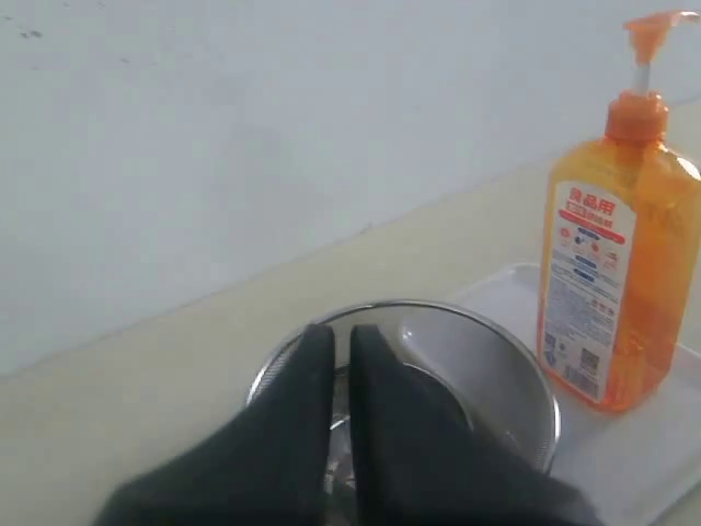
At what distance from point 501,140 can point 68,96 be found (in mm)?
535

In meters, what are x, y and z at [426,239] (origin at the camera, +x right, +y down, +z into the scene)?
(0.099, 0.000, 0.681)

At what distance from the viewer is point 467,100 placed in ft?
2.267

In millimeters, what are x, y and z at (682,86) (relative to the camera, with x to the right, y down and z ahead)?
(559, -255, 909)

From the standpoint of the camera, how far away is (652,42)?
29.4cm

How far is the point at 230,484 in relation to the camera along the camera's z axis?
64mm

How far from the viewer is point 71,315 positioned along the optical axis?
57.6cm

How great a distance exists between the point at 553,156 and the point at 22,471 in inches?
29.94

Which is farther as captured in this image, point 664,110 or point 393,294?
point 393,294

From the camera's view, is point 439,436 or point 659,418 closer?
point 439,436

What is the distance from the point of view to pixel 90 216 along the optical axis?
0.537m

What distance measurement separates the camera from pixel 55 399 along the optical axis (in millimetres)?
535

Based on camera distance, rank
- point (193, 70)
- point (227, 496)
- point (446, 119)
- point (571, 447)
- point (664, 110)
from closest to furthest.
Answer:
1. point (227, 496)
2. point (664, 110)
3. point (571, 447)
4. point (193, 70)
5. point (446, 119)

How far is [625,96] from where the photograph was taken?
339mm

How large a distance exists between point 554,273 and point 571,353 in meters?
0.072

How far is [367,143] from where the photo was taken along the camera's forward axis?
64.9 centimetres

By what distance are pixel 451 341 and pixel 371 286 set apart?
0.168m

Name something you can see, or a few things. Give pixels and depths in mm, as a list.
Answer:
- tray [646,460]: 395 mm
- bottle [612,290]: 375 mm
- strainer [493,350]: 428 mm
